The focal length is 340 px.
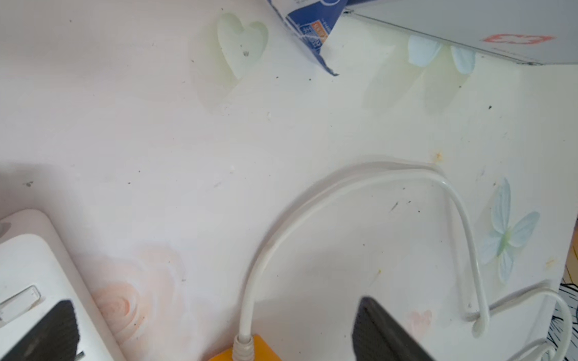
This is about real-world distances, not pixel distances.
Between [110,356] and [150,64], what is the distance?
13.8 centimetres

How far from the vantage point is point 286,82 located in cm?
21.3

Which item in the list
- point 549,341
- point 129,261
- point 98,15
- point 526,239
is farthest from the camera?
point 549,341

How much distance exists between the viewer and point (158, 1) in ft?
0.504

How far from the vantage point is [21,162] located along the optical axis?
13.6 cm

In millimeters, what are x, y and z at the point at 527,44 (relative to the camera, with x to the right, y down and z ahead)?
(165, -93, 271)

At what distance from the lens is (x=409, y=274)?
342 millimetres

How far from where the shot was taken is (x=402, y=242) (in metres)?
0.324

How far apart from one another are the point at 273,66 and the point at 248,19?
0.031 meters

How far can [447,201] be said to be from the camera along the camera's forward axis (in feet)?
1.151

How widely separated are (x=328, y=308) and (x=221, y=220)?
12.3 cm

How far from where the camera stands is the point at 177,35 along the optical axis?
0.164 meters

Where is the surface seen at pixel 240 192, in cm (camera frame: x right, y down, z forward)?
(-3.1, 0.6, 21.3)

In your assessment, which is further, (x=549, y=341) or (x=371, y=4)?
(x=549, y=341)

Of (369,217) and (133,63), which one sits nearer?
(133,63)

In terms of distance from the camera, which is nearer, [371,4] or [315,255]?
[371,4]

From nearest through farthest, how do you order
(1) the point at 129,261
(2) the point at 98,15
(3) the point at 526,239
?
(2) the point at 98,15
(1) the point at 129,261
(3) the point at 526,239

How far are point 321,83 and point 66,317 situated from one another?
0.189 m

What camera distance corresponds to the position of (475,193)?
37.4 cm

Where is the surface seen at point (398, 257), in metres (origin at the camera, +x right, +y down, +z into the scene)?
(0.087, 0.057, 0.325)

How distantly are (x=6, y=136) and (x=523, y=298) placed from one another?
539 millimetres

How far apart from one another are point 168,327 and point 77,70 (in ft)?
0.478

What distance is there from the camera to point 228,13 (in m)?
0.178
